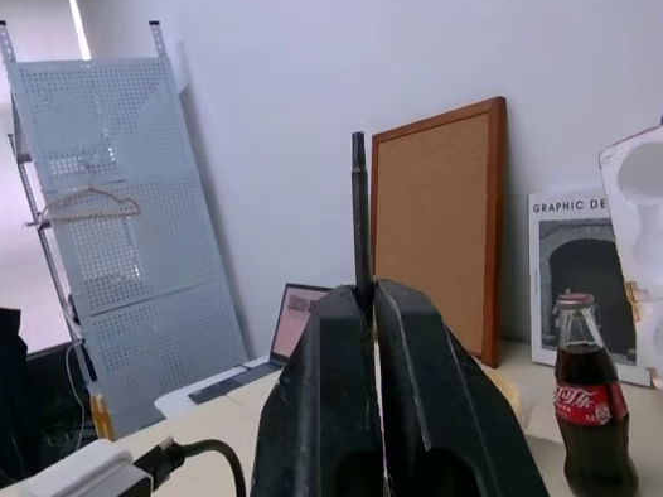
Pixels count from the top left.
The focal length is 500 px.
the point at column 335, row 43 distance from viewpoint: 97.1 cm
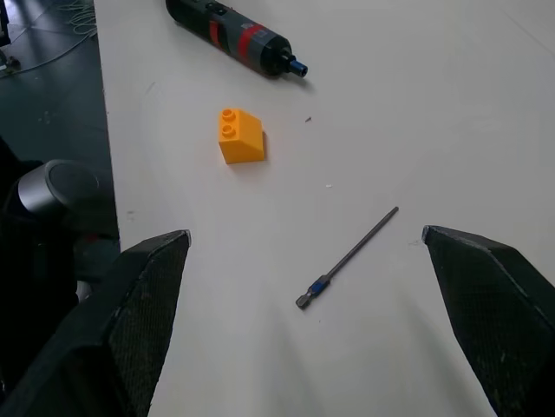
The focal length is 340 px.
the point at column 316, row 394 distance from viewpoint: 18.4 cm
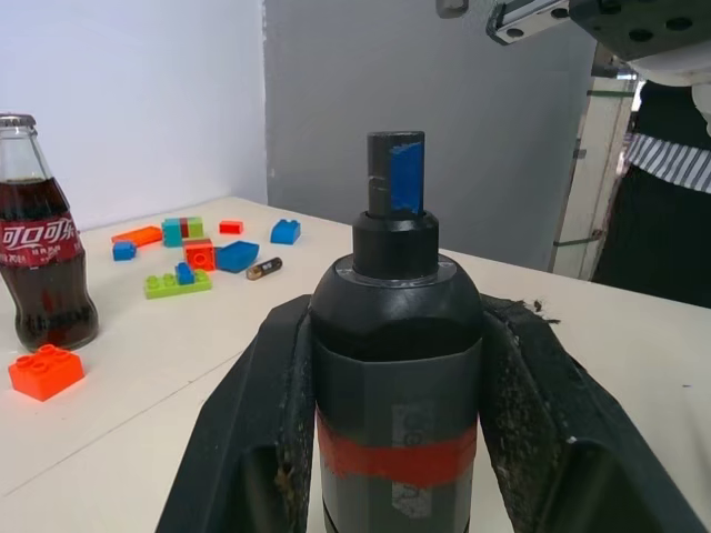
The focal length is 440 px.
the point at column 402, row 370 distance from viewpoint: 7.6 cm
